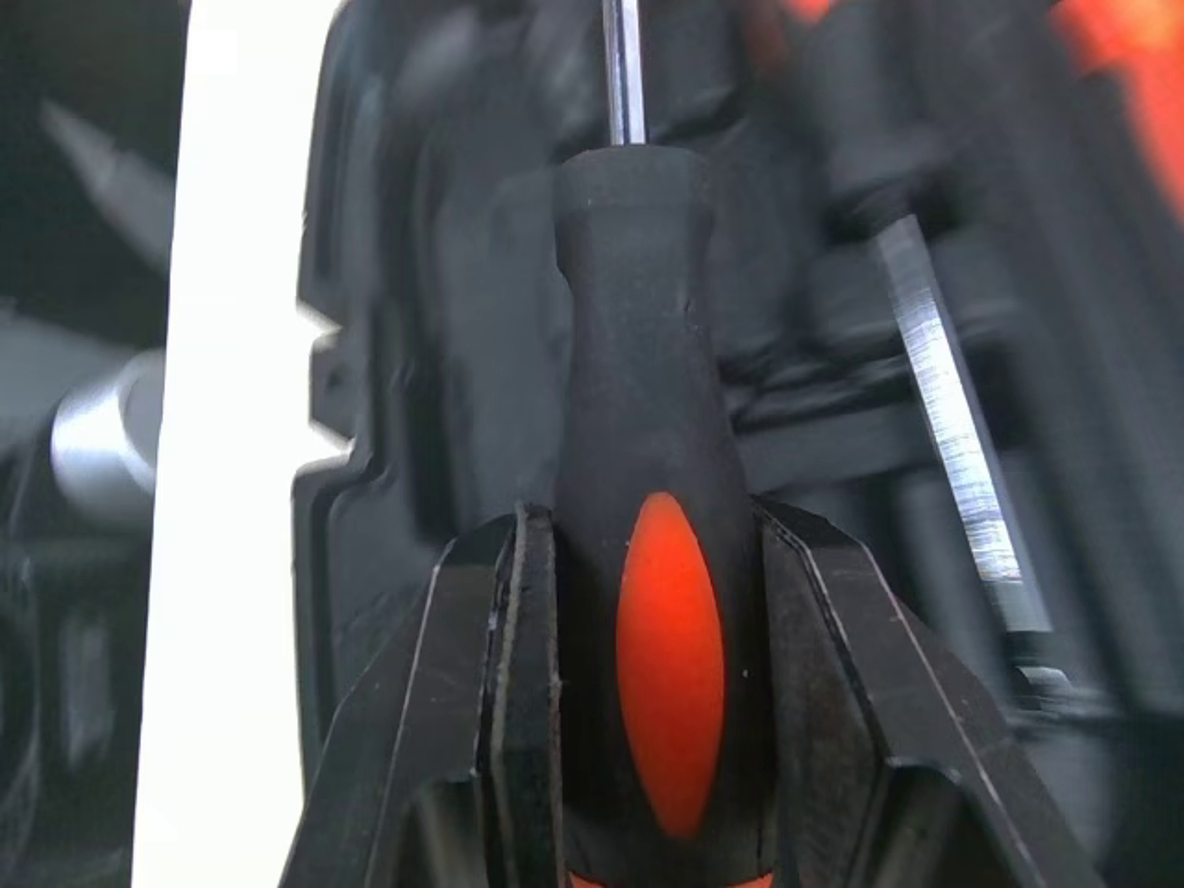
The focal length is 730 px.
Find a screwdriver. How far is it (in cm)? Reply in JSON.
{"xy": [663, 637], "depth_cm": 7.4}
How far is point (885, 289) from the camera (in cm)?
12.7
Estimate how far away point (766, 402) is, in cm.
13.0
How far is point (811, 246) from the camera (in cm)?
13.4
